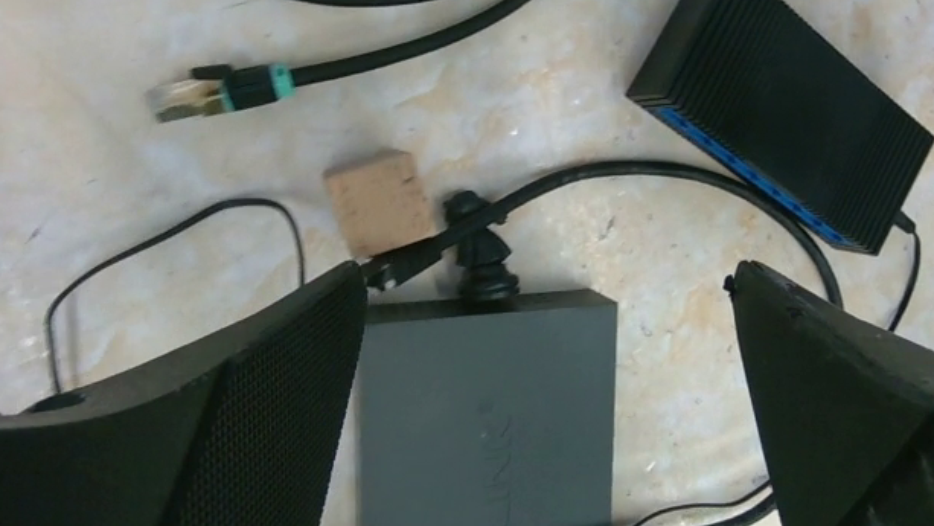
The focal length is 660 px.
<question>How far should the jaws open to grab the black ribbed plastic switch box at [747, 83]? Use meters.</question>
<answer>roughly 0.07 m</answer>
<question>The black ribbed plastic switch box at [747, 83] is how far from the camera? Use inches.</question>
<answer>It's about 11 in away.</answer>
